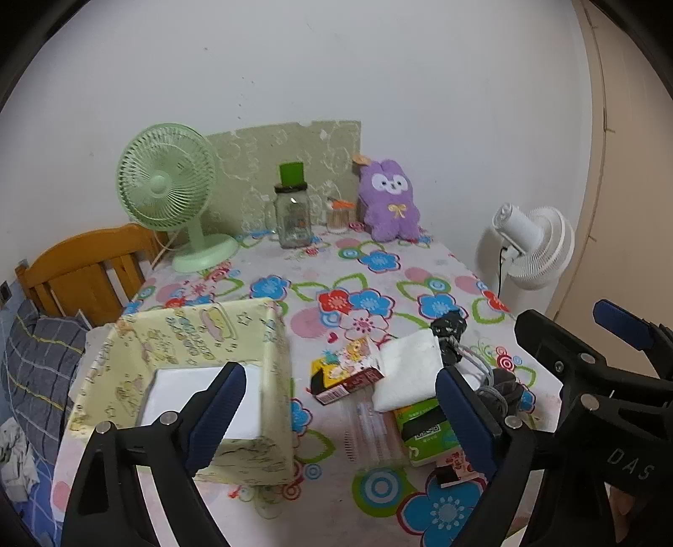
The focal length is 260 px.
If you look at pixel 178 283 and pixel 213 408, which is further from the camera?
pixel 178 283

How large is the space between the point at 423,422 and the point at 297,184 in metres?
0.481

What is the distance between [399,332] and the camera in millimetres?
342

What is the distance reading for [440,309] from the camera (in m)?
0.379

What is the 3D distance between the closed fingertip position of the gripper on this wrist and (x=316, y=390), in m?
0.130

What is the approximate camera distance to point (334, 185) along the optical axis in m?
0.638

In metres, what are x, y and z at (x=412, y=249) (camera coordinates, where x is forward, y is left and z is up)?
(0.549, -0.161, 0.098)

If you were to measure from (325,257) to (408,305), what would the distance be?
212 mm

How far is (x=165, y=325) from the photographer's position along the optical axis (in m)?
0.235

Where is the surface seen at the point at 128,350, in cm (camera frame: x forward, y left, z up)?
(21.8, 24.0, -6.5)

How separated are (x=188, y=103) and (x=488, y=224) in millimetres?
988

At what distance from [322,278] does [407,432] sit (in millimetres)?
313

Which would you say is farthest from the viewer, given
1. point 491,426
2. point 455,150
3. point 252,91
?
point 455,150

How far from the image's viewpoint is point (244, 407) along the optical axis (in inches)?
9.48

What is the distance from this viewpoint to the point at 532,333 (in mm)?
94

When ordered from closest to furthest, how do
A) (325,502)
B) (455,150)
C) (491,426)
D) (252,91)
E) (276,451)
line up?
(491,426) < (276,451) < (325,502) < (252,91) < (455,150)

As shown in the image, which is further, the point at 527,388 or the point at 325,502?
the point at 527,388

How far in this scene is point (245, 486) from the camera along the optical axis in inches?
6.92

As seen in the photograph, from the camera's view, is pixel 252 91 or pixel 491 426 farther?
pixel 252 91

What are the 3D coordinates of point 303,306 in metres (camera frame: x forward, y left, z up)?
(0.395, 0.055, -0.018)

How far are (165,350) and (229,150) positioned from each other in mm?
515

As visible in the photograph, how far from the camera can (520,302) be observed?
103.2cm

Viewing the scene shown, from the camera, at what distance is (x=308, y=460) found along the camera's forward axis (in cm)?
20.3

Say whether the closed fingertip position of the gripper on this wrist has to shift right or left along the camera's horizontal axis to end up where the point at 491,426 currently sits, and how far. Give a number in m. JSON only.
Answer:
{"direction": "right", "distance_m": 0.050}

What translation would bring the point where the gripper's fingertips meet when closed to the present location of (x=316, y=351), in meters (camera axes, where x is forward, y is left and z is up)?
(0.187, 0.028, -0.037)

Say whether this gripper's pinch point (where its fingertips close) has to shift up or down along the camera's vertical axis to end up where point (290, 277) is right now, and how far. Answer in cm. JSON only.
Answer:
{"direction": "up", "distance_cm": 6.6}

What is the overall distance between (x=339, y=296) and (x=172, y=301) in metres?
0.314
